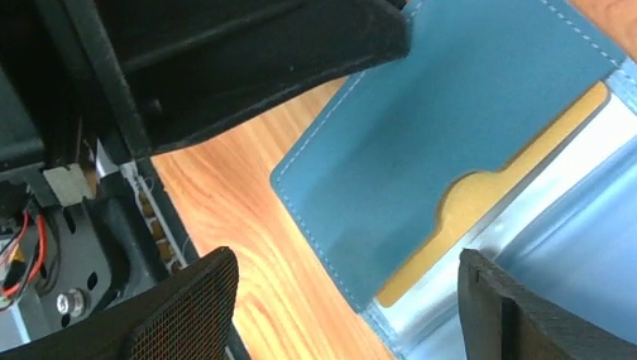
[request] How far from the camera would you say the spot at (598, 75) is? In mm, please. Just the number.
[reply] 124
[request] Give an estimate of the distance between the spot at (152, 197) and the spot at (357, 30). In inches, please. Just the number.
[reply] 5.8
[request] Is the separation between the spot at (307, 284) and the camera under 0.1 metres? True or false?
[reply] false
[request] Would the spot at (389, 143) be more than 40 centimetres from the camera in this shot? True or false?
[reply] false
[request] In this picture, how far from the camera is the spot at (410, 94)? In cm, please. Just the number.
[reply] 15.8
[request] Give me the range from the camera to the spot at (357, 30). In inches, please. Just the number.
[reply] 5.9
